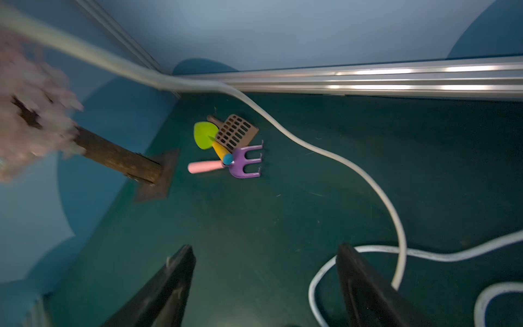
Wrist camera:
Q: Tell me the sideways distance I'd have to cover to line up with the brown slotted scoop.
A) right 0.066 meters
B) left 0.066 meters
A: B
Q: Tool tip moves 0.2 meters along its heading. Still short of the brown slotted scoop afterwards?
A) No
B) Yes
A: B
